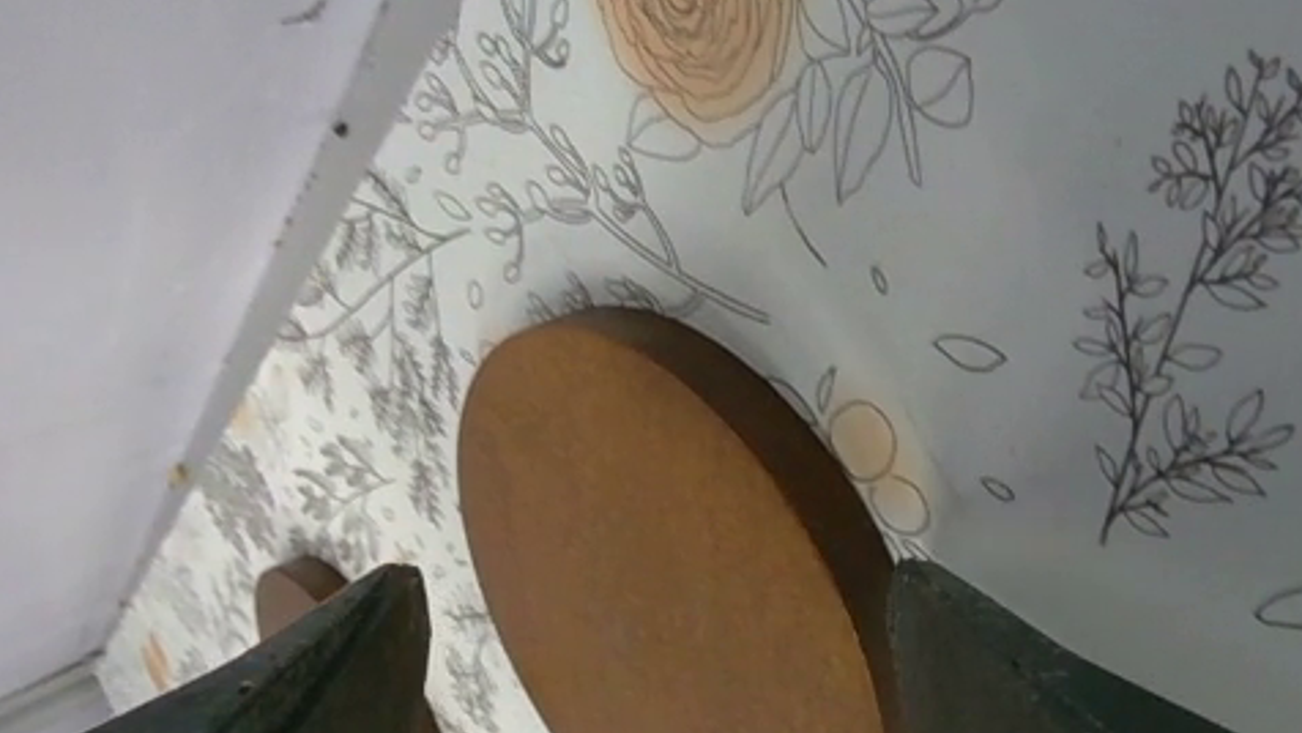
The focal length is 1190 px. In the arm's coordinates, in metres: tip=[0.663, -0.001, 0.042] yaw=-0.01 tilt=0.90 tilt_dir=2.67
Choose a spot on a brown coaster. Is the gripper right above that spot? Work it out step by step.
Brown coaster: pixel (674, 537)
Where the gripper would land: (786, 520)
Offset right in the picture ≈ -0.023 m
Offset up in the picture ≈ -0.014 m
Picture right, in the arm's axes = (cos(yaw), sin(yaw)) = (cos(-0.01), sin(-0.01)) = (1.000, -0.010)
Picture up, in the arm's axes = (-sin(yaw), cos(yaw)) = (0.010, 1.000)
Move = offset right * picture right + offset up * picture up = -0.023 * (1.000, -0.010) + (-0.014) * (0.010, 1.000) = (-0.023, -0.014) m
Target = tip + move = (0.663, -0.001) + (-0.023, -0.014) = (0.640, -0.015) m
Distance to move = sqrt((-0.023)^2 + (-0.014)^2) = 0.027 m
Lined up (within 0.02 m)? 0.027 >= 0.02, so no
